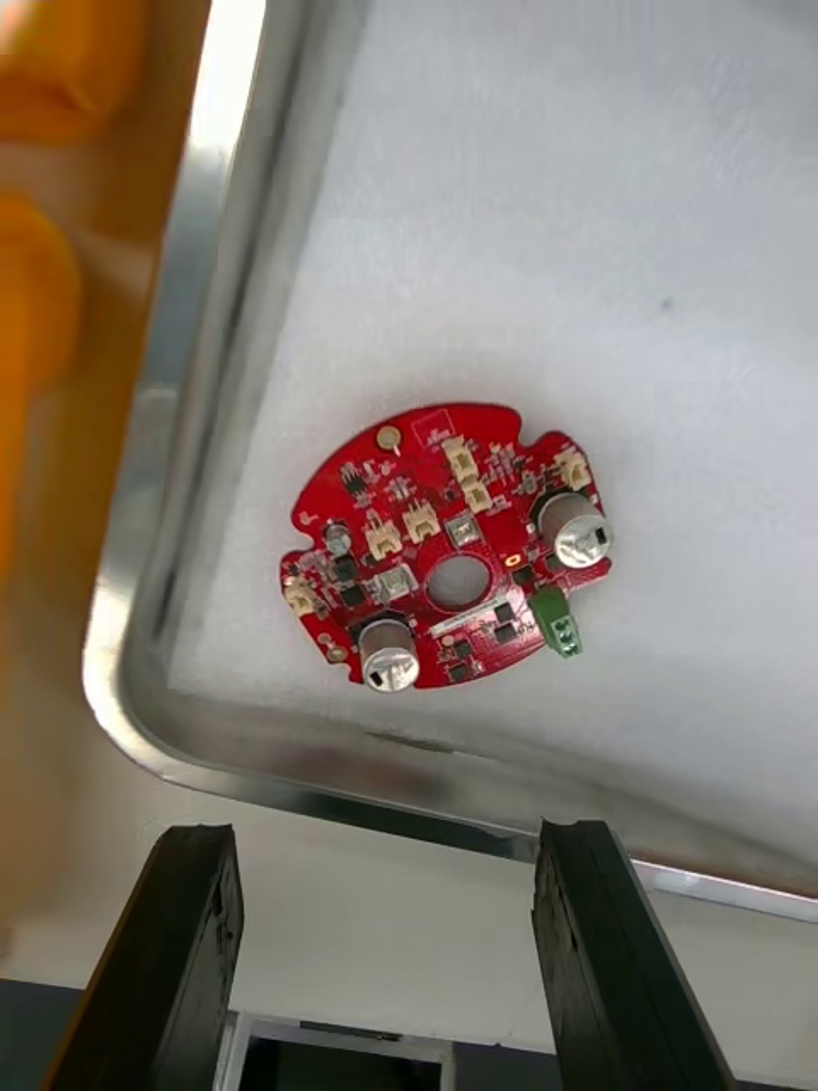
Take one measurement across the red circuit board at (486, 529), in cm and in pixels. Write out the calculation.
True size ~ 9.1 cm
Edges: (285, 597), (597, 493)
Size in pixels = sqrt((597 - 285)**2 + (597 - 493)**2) = 329 px
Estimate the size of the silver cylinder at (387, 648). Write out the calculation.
True size ~ 2.1 cm
Edges: (383, 619), (394, 692)
Size in pixels = sqrt((394 - 383)**2 + (692 - 619)**2) = 74 px
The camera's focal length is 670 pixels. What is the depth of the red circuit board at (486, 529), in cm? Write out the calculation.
Depth = focal length * true size / size in pixels = 670 * 9.1 / 329 = 18.5 cm
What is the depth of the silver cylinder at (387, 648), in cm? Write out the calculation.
Depth = focal length * true size / size in pixels = 670 * 2.1 / 74 = 19.0 cm
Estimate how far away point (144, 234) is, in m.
0.17
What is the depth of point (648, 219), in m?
0.17
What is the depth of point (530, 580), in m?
0.20
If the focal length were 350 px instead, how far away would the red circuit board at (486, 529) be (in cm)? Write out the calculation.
Depth = focal length * true size / size in pixels = 350 * 9.1 / 329 = 9.7 cm
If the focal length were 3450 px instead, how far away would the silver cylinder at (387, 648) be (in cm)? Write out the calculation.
Depth = focal length * true size / size in pixels = 3450 * 2.1 / 74 = 97.9 cm
